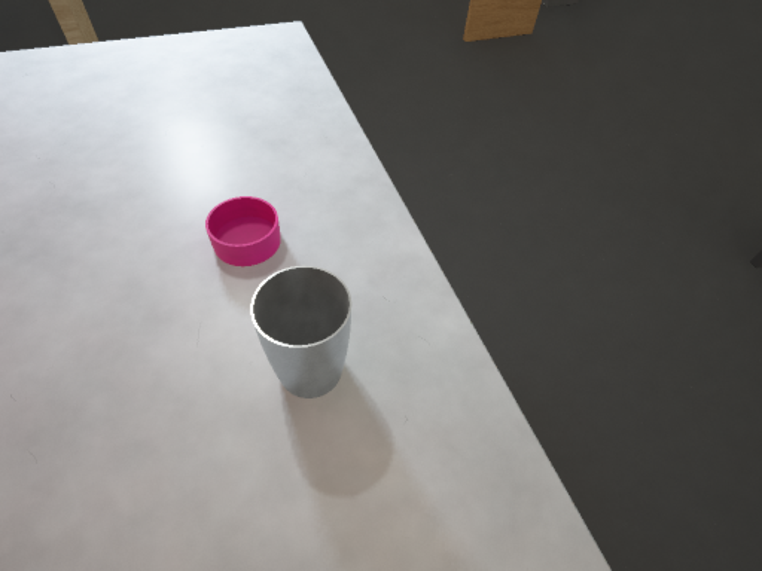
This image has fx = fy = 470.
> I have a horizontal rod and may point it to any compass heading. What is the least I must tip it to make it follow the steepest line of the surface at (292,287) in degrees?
88
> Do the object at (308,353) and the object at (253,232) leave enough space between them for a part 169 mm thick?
no
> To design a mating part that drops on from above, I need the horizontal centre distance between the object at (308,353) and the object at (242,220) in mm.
155
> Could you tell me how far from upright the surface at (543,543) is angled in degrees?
90
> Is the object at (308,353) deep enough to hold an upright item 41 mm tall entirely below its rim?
yes
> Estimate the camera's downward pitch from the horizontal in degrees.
52
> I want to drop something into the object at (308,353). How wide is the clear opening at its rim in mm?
62
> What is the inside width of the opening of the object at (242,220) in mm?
61
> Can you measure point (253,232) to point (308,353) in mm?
207
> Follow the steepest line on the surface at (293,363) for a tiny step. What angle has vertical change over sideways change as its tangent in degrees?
87
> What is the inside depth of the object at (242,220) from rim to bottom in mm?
24
